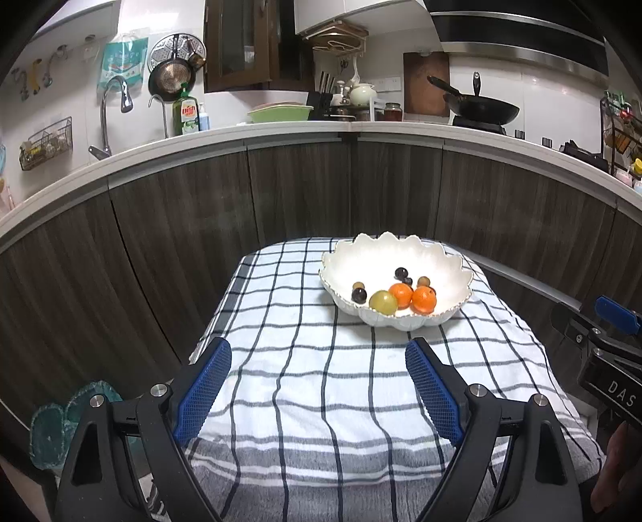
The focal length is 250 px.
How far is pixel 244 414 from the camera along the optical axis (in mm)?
255

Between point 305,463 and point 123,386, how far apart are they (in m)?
0.737

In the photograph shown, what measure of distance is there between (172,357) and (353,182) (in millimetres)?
932

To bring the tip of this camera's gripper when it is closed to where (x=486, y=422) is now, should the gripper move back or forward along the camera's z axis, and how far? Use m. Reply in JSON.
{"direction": "back", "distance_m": 0.078}

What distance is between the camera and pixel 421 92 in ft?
3.130

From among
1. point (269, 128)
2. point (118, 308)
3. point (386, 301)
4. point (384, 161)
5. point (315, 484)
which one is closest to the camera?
point (315, 484)

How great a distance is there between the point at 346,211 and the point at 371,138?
0.326 meters

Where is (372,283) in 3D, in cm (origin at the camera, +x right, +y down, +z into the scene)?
(11.1, 2.0, 49.4)

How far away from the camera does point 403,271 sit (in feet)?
1.579

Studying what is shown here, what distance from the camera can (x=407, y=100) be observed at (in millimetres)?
1036

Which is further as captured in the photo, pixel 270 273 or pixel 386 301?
pixel 270 273

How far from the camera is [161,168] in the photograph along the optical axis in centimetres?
47.4

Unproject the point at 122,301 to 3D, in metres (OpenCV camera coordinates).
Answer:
(-0.527, 0.074, 0.507)

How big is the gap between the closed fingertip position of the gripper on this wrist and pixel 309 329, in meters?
0.272

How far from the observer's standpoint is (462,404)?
0.063 m

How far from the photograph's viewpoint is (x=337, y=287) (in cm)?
45.2

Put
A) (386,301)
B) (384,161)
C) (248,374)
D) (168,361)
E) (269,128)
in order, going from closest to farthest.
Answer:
(248,374) < (386,301) < (269,128) < (168,361) < (384,161)

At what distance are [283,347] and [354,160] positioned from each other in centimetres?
79.3

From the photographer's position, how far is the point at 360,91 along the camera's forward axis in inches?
41.43

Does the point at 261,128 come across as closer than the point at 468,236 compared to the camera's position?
Yes

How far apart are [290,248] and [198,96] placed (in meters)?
0.919

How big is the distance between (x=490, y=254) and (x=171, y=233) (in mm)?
930

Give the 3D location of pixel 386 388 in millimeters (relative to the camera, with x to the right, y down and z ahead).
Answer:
(89, 149, 289)

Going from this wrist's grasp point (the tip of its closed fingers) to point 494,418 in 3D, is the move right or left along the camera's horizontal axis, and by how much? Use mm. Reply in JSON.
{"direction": "right", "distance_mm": 56}

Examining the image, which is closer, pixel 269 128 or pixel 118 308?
pixel 118 308

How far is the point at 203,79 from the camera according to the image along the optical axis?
2.618ft

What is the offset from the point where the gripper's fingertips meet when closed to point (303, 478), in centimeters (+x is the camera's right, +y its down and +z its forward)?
(-1.4, 17.8, 6.1)
